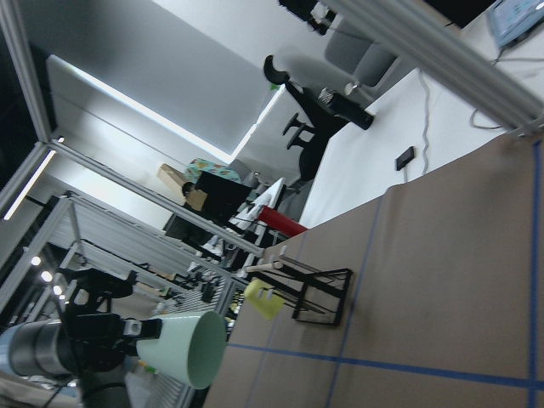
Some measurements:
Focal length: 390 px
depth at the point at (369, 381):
683mm
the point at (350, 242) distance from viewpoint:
1023mm
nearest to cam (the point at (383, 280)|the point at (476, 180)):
the point at (476, 180)
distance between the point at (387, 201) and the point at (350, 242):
151mm
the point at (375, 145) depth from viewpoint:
1452mm
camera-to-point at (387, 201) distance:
942mm
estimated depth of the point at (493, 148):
684mm
